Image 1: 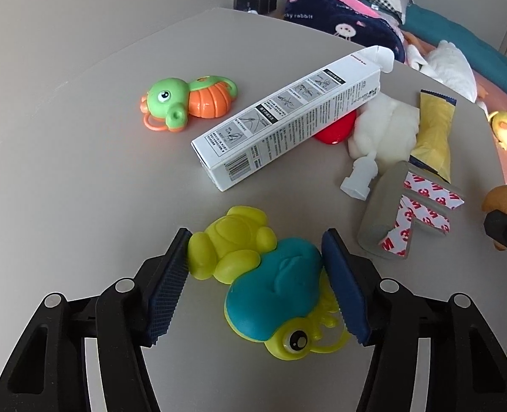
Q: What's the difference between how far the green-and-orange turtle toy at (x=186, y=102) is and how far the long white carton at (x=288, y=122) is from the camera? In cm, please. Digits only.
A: 3.1
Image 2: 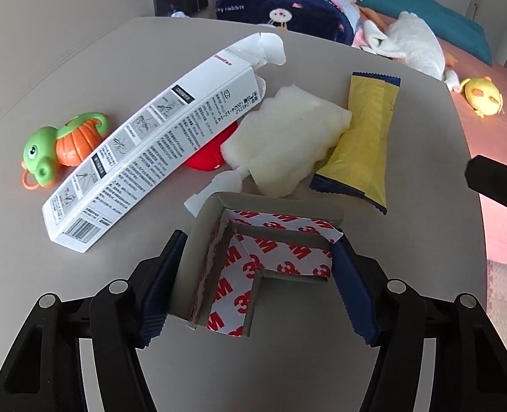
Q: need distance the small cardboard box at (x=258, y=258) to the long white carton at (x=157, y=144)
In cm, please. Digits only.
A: 6.9
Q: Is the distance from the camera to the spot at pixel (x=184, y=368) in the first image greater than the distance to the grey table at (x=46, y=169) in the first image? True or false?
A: false
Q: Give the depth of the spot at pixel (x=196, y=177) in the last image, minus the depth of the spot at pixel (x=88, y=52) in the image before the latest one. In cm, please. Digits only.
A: -7.1
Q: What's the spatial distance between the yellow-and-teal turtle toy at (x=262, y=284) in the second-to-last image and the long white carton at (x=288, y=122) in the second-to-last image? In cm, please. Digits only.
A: 9.1
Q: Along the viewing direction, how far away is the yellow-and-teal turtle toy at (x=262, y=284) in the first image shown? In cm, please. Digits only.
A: 9.8
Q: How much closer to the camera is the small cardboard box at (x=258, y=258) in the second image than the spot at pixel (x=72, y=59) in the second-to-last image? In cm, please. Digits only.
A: 10.7
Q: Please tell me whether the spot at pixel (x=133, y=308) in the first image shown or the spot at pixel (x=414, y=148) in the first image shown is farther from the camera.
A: spot at pixel (x=414, y=148) in the first image shown
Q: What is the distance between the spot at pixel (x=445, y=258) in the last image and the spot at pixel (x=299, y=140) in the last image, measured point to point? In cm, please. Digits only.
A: 11.9
